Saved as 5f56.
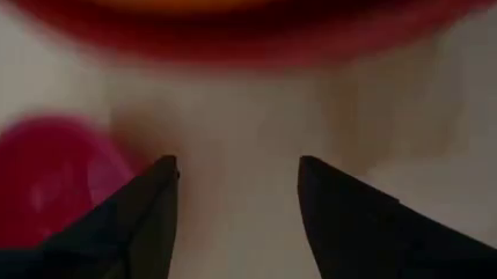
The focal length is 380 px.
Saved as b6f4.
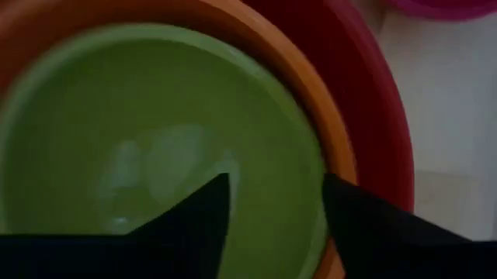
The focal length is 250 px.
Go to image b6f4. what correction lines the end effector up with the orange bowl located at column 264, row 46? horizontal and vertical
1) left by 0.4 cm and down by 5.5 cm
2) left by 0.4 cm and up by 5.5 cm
2)
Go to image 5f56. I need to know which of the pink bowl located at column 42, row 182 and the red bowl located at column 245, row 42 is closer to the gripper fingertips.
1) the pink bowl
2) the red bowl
2)
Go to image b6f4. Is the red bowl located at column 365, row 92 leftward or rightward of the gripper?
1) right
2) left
1)
